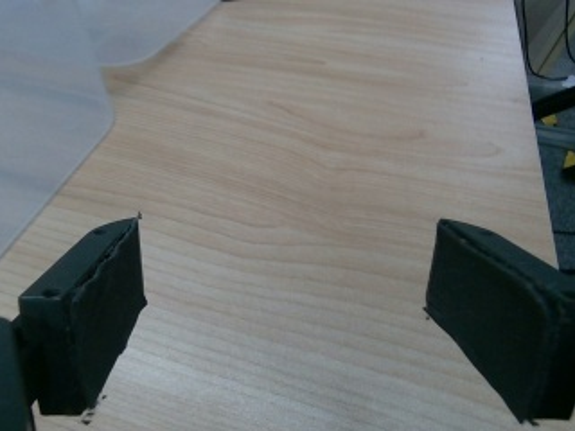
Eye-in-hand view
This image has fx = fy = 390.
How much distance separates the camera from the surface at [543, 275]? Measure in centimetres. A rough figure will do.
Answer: 7 cm
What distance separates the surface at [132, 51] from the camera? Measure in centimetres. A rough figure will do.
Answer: 27 cm
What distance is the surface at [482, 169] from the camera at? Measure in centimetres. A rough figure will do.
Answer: 23 cm
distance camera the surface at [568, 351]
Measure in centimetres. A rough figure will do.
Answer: 7 cm
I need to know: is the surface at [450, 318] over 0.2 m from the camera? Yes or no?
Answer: no
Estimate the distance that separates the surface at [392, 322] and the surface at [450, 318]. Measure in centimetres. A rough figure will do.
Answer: 8 cm
